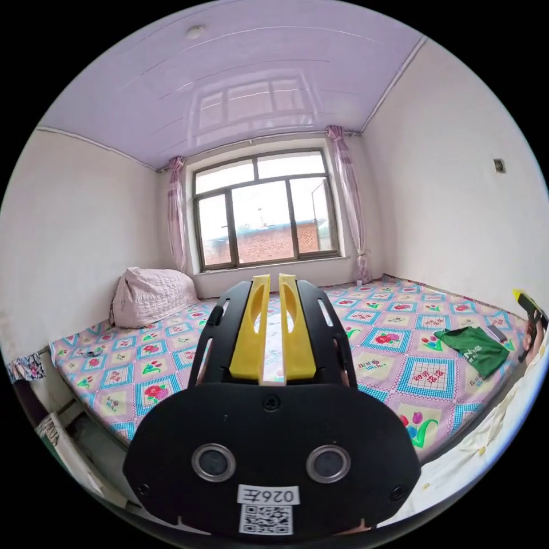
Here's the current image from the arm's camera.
### is the camera less than 20 ft away from the spot at pixel (245, 196)
Write 1 for yes and 0 for no.
1

### From this vantage point, how far off is the spot at pixel (275, 214) in feet? Leave out the unit.
8.1

### Looking at this photo, is the spot at pixel (274, 267) or the spot at pixel (359, 322) farther from where the picture was taken?
spot at pixel (274, 267)

### Give me the depth of the spot at pixel (246, 166). Use feet. Leave out the unit.
7.8

### The spot at pixel (214, 216) — depth in feet? Leave out the unit.
8.2

### What's the depth to the spot at pixel (343, 255) in feet? Leave out the unit.
7.3

### Roughly how far is the spot at pixel (359, 322) from the spot at pixel (214, 216) in the actual scene in feet? Leave out the unit.
8.5

